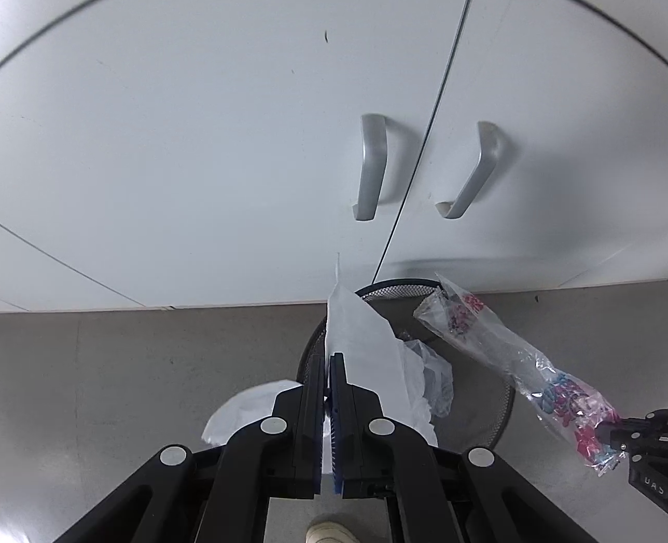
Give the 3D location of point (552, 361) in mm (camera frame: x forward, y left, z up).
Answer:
(559, -482, -189)

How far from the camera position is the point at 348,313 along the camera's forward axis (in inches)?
6.45

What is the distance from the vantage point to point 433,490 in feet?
0.176

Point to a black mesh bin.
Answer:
(487,412)

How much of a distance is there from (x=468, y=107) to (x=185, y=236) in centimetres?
26.0

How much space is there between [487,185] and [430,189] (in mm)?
48

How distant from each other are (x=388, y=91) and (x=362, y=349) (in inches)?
5.27

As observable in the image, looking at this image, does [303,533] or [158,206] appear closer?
[158,206]

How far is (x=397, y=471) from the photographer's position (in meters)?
0.060

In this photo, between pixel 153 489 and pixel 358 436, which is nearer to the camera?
pixel 153 489

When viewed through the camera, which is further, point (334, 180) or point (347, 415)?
point (334, 180)

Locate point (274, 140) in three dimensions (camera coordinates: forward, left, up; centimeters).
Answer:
(17.5, 3.5, 7.8)

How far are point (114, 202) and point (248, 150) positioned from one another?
12.7cm

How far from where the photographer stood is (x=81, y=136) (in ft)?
0.443

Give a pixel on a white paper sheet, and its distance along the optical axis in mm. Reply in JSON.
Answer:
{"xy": [362, 355], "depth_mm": 158}

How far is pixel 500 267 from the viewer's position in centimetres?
42.6

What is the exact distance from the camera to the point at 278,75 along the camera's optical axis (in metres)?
0.130

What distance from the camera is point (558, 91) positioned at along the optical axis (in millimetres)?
126

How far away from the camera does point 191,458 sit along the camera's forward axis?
63 mm
